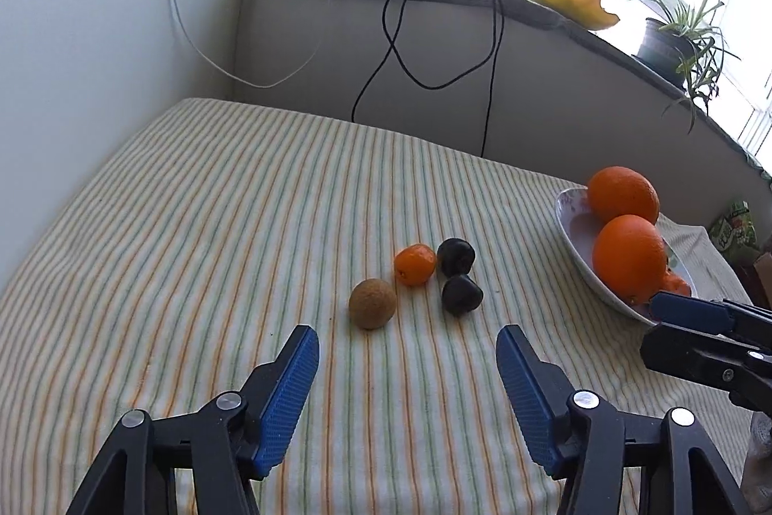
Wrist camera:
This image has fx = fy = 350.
[request] Rebuilding this photo as paper cutout layers, should the potted plant be placed behind the brown fruit near x=372, y=300?
[reply] Yes.
[request] From the viewpoint of someone facing the lens, which side is the brown fruit near x=372, y=300 on when compared to the potted plant, left or right?
[reply] Right.
[request] For someone facing the lens head-on, which arm, left or right, would have to reach across their body to touch the potted plant?
[reply] Right.
[request] A caption banner slides in from one edge of the photo. From which edge, bottom or top, must it come to cover the potted plant before the brown fruit near x=372, y=300?
[reply] Top.
